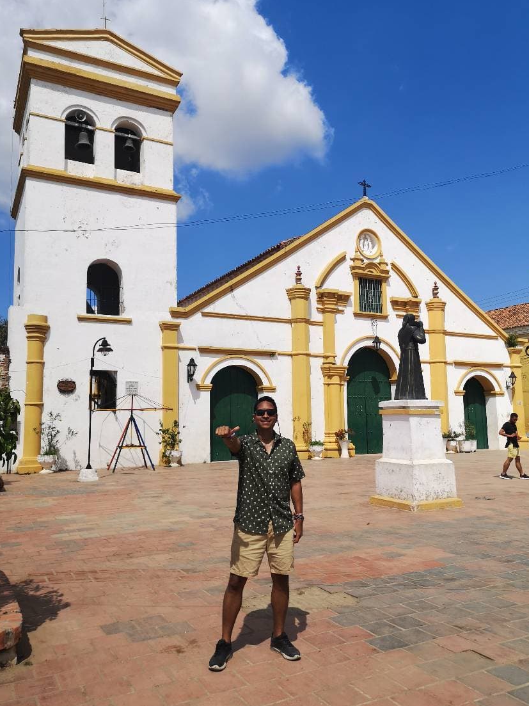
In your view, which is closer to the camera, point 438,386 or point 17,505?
point 17,505

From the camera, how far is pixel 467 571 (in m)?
5.80

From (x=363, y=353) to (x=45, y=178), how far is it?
1202 cm

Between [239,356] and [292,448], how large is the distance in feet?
47.0

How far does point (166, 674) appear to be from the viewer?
359 cm

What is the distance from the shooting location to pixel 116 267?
1742 cm

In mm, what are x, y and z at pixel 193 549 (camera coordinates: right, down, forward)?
(-832, 2303, 6767)

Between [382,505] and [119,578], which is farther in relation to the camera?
[382,505]

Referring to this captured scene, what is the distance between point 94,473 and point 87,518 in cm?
486

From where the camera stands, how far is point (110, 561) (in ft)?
20.5

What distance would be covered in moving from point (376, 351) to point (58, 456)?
11.7 metres

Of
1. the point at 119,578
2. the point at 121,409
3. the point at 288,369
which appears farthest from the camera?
the point at 288,369

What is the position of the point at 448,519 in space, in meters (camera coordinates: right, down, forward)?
(2.73, 2.47, 8.60)

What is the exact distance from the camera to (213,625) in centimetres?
444

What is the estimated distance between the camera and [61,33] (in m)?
16.6

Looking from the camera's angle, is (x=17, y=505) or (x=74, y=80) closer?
(x=17, y=505)

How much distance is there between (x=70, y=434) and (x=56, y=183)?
23.7ft

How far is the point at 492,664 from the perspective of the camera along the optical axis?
3713 mm

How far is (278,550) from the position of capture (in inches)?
155

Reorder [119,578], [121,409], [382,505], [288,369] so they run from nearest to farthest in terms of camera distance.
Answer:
[119,578] → [382,505] → [121,409] → [288,369]

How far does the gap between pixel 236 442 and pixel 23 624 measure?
2209mm

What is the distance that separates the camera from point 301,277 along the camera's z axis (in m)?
19.8

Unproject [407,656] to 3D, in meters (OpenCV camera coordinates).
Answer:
(0.95, 2.01, 3.84)
